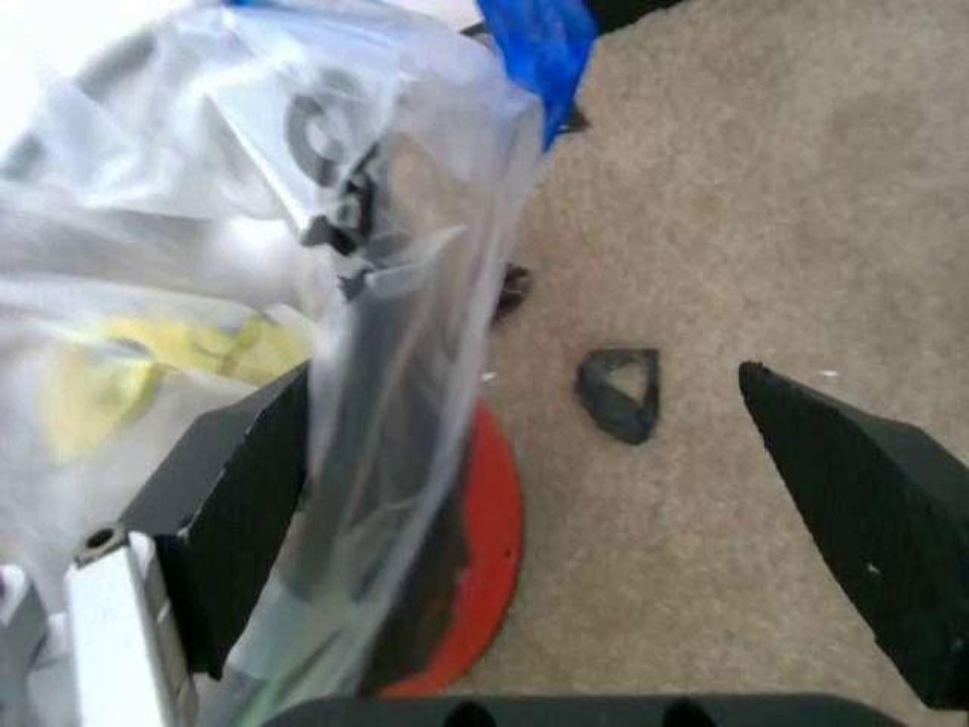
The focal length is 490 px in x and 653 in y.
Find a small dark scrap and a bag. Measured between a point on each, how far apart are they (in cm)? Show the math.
Small dark scrap: at (620, 394), depth: about 37.0 cm
Bag: at (227, 227), depth: about 13.2 cm
Gap across the image: about 17.9 cm
Depth gap = 37.0 - 13.2 = 23.8 cm
Total distance = sqrt(gap across the image^2 + depth gap^2) = sqrt(17.9^2 + 23.8^2) = 29.8 cm
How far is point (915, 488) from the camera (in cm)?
7.3
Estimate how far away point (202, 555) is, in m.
0.072
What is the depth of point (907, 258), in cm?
33.0
